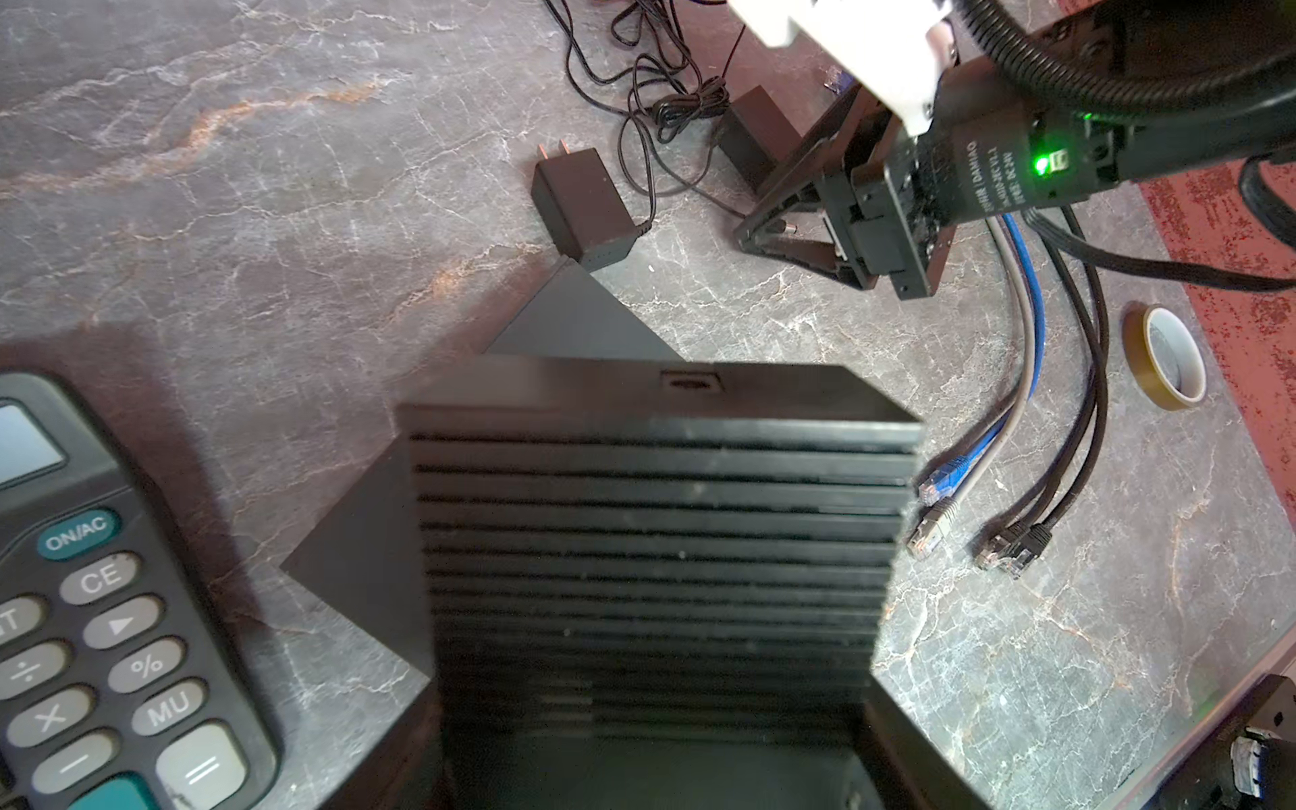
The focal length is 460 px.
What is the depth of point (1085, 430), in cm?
36.2
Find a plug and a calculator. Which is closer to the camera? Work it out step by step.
Plug: at (591, 226), depth: about 22.4 cm
Calculator: at (132, 727), depth: about 13.7 cm
Depths: 13.7 < 22.4
Answer: calculator
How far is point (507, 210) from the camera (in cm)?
23.9
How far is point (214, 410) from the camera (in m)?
0.177
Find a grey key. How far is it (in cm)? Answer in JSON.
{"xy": [150, 662], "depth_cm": 14.0}
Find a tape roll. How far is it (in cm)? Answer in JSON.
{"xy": [1163, 352], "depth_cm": 42.4}
